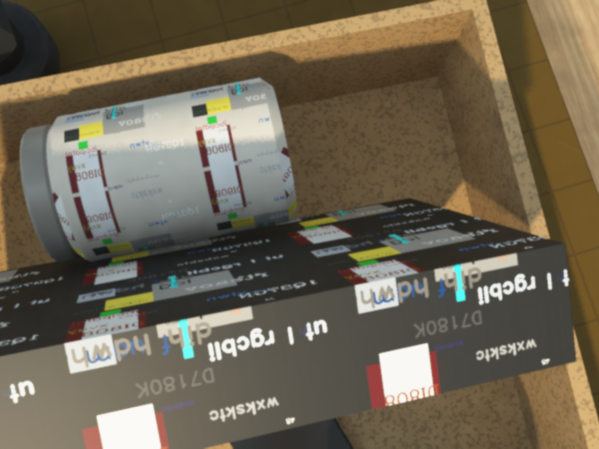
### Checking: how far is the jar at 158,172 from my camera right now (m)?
0.416

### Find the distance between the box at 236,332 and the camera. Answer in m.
0.309

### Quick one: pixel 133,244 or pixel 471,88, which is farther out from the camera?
pixel 471,88

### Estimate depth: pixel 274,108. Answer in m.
0.428

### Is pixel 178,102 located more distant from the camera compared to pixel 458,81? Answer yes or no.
No.

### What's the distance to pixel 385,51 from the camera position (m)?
0.515

